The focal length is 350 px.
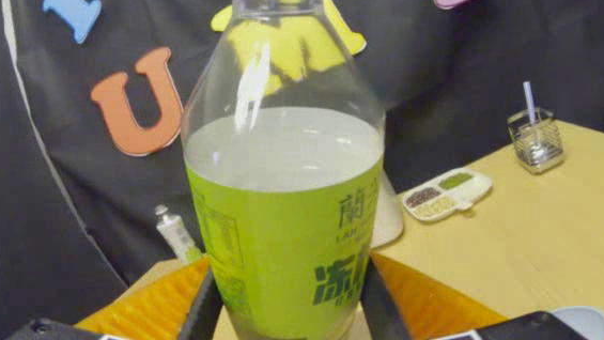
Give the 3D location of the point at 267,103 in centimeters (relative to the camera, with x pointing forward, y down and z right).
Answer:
(8.2, -1.8, -0.8)

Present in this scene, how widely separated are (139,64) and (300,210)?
0.933m

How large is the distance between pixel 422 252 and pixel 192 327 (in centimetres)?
45.4

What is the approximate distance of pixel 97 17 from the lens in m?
0.810

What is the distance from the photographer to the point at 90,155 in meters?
0.907

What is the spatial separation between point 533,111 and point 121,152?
1.028 m

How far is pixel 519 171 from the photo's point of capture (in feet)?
1.864

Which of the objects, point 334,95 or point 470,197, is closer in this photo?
point 334,95

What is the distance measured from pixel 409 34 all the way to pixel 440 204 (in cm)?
44.8

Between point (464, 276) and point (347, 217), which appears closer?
point (347, 217)

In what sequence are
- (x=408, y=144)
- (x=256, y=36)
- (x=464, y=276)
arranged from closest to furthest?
(x=256, y=36), (x=464, y=276), (x=408, y=144)

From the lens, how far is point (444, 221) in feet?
1.782

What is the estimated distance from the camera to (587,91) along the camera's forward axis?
0.655m

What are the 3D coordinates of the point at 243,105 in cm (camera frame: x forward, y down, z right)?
(8.2, -1.8, -1.4)

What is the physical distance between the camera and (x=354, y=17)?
0.720 metres

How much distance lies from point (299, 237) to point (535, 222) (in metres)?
0.456

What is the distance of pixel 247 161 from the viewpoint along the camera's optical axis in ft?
0.270

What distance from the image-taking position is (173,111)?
0.853m

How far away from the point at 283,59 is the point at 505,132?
0.834m

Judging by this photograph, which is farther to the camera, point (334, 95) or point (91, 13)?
point (91, 13)

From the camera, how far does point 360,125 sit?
0.088m

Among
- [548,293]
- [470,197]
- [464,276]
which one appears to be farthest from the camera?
[470,197]

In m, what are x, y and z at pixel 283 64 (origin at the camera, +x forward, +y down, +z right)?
(0.082, -0.030, -0.004)
